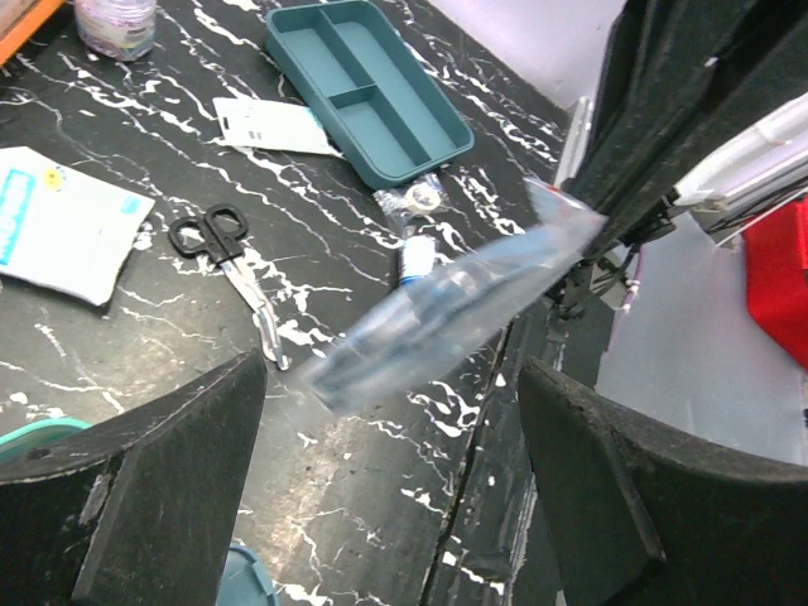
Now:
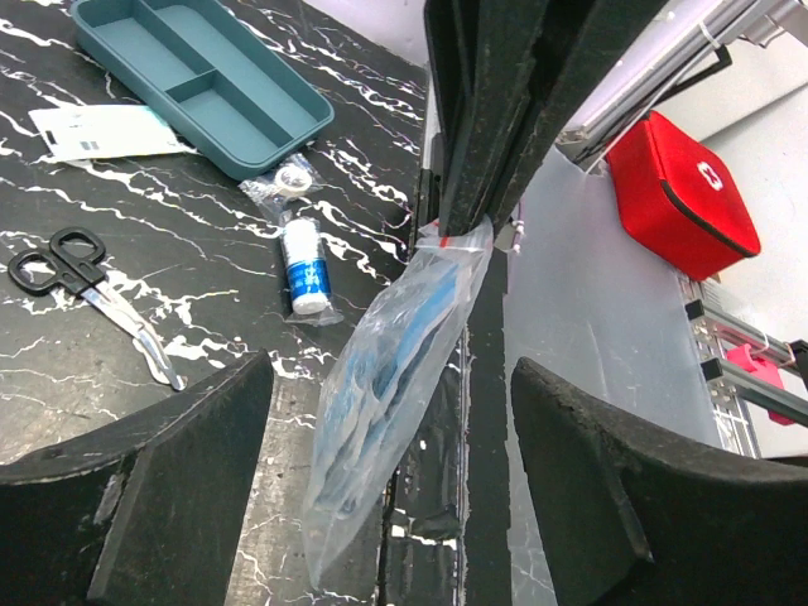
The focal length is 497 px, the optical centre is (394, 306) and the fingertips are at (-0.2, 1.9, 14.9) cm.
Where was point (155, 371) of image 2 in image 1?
[266, 347]
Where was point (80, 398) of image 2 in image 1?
[200, 355]
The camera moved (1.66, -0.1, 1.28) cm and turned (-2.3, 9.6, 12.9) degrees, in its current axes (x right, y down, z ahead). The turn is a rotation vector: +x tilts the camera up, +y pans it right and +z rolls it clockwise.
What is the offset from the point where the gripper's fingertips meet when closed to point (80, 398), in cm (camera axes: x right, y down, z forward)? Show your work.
Same point in image 1: (200, 355)
Lens distortion: small, but the point shifts too little to triangulate reliably
Estimated depth ≈ 31.9 cm
Right of the camera ≈ -20.5 cm
Down from the camera ≈ 6.0 cm
Offset = (right, down, depth) - fingertips = (-20.5, 6.0, 31.9) - (-0.2, 1.9, 14.9) = (-20.3, 4.1, 17.0) cm
Is that point where the fingertips would close? no
